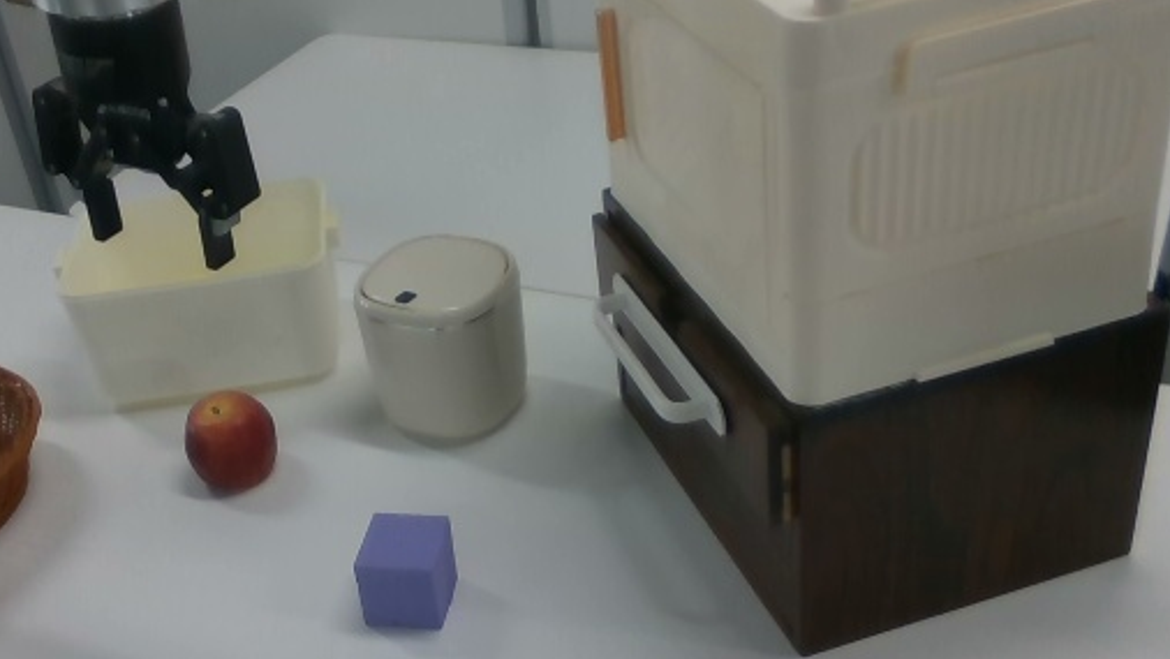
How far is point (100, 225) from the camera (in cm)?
90.7
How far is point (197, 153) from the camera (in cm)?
85.9
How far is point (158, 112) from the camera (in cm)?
82.3
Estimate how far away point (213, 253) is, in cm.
86.7
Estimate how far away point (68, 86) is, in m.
0.815
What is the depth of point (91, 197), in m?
0.894
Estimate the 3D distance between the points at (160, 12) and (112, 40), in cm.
3.7
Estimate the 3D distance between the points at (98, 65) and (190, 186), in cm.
8.9
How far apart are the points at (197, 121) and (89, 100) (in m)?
0.062
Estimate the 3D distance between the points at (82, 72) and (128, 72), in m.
0.027
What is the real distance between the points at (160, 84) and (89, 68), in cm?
4.0
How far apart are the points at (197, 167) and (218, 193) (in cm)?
2.9
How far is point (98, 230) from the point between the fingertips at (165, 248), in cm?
4.6
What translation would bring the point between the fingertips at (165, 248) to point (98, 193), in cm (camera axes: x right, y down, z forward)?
-4.2, -3.5, -0.3
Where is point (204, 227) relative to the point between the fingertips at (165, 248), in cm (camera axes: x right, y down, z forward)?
3.4, -0.9, -4.5
